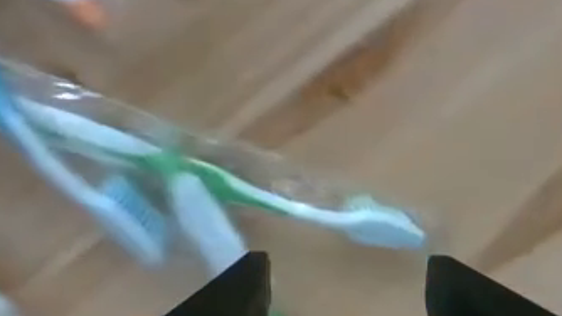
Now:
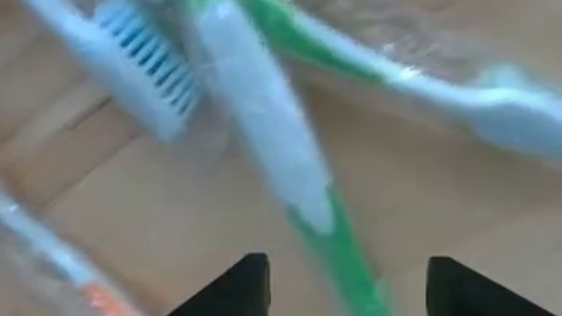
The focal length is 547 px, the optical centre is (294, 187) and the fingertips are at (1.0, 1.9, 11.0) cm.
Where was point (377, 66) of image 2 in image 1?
[285, 204]
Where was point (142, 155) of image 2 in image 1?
[126, 278]
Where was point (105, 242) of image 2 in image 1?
out of view
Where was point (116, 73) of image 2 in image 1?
[117, 225]
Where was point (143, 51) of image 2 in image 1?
[136, 209]
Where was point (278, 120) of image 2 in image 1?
[226, 245]
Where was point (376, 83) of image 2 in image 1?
[285, 215]
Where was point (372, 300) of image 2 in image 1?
out of view
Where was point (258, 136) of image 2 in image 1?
[213, 257]
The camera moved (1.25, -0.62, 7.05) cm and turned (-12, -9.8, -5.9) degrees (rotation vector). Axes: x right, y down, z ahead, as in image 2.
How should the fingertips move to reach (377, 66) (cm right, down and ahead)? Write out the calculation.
In image 1: (285, 204)
Lens distortion: small
With the camera's turn undone = (285, 204) rotated by (12, 9.8, 5.9) degrees = (384, 92)
Disparity in y = 92 - 66 = 26 px
Pixels from centre = 92 - 187 = -95 px
Depth = (focal length * move down - pixels from centre * move ahead) / disparity = (547 * (-0.62) - (-95) * 7.05) / 26 = (-339.14 - (-669.75)) / 26 = 330.61 / 26 = 12.7 cm
Right of the camera = (x - centre x) * depth / focal length = (377 - 294) * 12.7 / 547 = 1.9 cm
Down from the camera = (y - centre y) * depth / focal length = (66 - 187) * 12.7 / 547 = -2.8 cm
From the fingertips = (right, down, depth) - fingertips = (1.9, -2.8, 12.7) - (1.0, 1.9, 11.0) = (0.9, -4.7, 1.7) cm
Would the fingertips close on that exact spot? no
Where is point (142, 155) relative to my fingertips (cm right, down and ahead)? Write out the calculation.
In image 1: (126, 278)
Lens distortion: small
With the camera's turn undone = (126, 278) rotated by (12, 9.8, 5.9) degrees = (223, 149)
Disparity in x = 223 - 142 = 81 px
Pixels from centre = 223 - 294 = -71 px
Depth = (focal length * move right - pixels from centre * move ahead) / disparity = (547 * 1.25 - (-71) * 7.05) / 81 = (683.75 - (-500.55)) / 81 = 1184.3 / 81 = 14.6 cm
Right of the camera = (x - centre x) * depth / focal length = (142 - 294) * 14.6 / 547 = -4.1 cm
Down from the camera = (y - centre y) * depth / focal length = (155 - 187) * 14.6 / 547 = -0.9 cm
From the fingertips = (right, down, depth) - fingertips = (-4.1, -0.9, 14.6) - (1.0, 1.9, 11.0) = (-5.1, -2.8, 3.6) cm
Would the fingertips close on that exact spot? no
